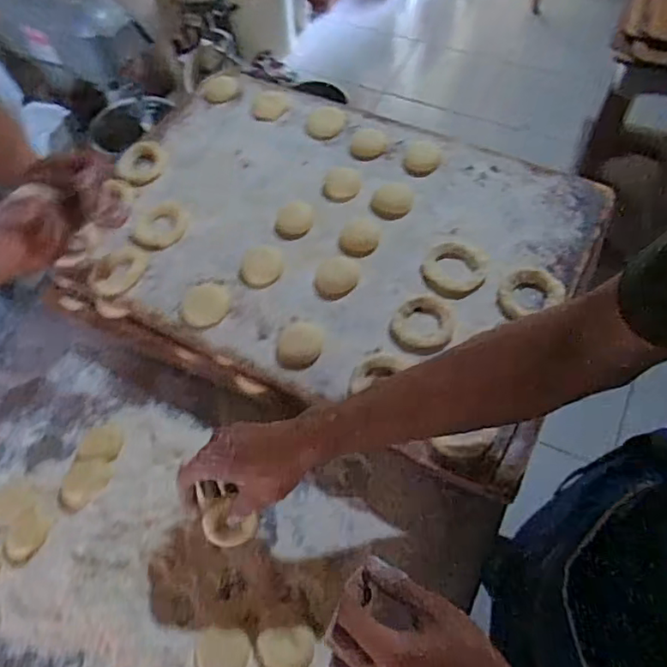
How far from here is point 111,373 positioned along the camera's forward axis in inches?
26.62

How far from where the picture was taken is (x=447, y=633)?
39.9 centimetres

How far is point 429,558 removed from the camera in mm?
542

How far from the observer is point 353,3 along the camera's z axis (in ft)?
8.31

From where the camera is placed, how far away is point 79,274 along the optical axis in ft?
2.21

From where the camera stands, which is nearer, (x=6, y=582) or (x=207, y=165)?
(x=6, y=582)

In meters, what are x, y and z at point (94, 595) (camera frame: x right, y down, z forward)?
(-0.219, 0.240, 0.526)

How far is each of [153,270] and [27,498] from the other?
0.27 m

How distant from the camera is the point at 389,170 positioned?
0.74m

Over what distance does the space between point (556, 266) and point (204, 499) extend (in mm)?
453

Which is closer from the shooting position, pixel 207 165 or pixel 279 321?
pixel 279 321

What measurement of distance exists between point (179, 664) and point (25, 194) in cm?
45.4

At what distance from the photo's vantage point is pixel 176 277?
66.7 cm

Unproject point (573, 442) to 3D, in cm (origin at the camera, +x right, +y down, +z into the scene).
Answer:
(23.0, 10.5, 55.1)

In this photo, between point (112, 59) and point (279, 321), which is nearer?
point (279, 321)

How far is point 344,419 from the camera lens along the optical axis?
1.554ft

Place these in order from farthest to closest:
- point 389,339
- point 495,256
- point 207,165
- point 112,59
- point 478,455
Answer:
point 112,59 > point 207,165 > point 495,256 > point 389,339 > point 478,455

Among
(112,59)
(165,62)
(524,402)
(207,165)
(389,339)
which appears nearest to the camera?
(524,402)

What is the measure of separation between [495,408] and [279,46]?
2.24 meters

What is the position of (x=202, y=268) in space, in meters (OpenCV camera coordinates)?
(-0.155, -0.077, 0.680)

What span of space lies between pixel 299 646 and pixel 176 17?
1891mm

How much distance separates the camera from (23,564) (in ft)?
1.79

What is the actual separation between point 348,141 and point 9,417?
1.743 ft
